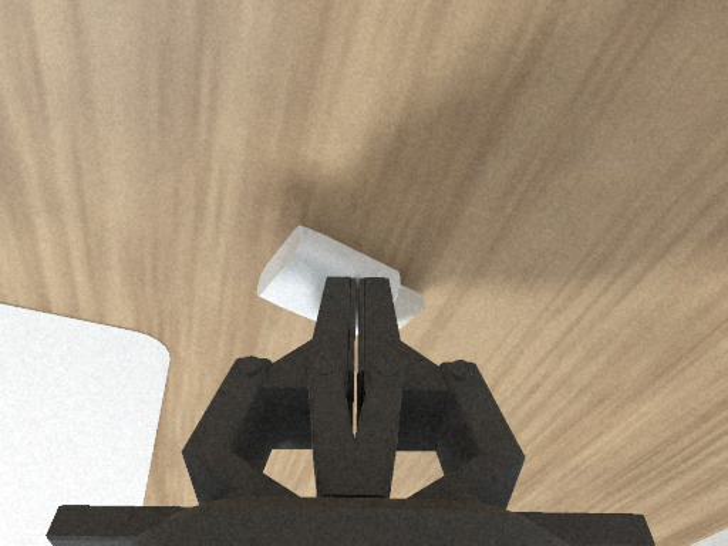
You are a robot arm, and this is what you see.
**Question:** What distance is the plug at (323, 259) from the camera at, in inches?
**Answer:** ~5.4 inches.

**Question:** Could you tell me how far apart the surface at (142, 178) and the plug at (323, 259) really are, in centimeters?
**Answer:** ~4.7 centimeters.

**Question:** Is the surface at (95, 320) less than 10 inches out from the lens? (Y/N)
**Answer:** Y.

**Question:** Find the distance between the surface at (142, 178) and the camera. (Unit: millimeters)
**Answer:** ~132 millimeters.

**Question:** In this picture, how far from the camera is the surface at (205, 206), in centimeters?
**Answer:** ~13.9 centimeters.

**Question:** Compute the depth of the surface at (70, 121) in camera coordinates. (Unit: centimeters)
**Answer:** ~12.1 centimeters.

